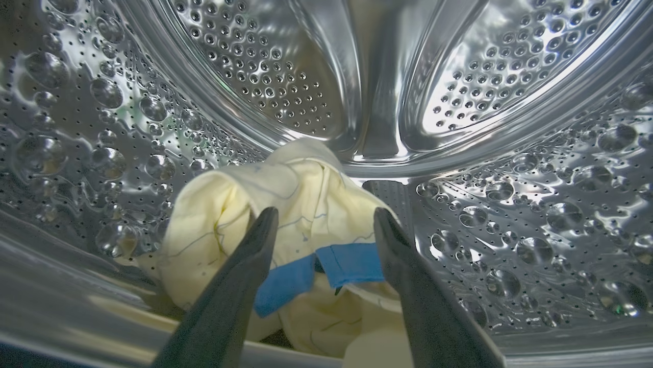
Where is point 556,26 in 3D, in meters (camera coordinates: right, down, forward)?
(0.217, -0.143, 0.223)

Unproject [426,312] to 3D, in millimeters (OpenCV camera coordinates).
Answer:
(25, 35, 63)

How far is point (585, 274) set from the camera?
17.7 cm

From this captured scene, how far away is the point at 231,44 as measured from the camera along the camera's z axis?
0.892 ft

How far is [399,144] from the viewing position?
323mm

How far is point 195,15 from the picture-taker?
255 mm

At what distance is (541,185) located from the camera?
235 mm

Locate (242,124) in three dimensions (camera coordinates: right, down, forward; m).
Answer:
(-0.110, -0.067, 0.316)

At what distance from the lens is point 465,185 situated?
28.9cm

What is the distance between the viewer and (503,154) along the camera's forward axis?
0.929ft

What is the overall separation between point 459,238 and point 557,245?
0.08 metres

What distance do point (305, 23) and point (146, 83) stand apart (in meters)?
0.17

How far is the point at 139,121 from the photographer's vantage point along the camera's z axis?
0.22 meters

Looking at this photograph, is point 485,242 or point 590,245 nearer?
point 590,245

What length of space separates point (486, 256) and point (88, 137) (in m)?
0.35

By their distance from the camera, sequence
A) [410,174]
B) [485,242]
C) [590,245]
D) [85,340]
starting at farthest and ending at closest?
1. [410,174]
2. [485,242]
3. [590,245]
4. [85,340]

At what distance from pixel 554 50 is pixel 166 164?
395mm

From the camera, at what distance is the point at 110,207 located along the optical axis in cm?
18.5

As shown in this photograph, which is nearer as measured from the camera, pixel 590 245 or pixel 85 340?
pixel 85 340

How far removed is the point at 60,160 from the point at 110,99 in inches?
2.69

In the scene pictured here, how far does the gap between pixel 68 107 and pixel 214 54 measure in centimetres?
14.9

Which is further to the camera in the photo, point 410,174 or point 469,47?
point 410,174

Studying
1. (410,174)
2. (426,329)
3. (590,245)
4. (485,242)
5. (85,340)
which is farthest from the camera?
(410,174)
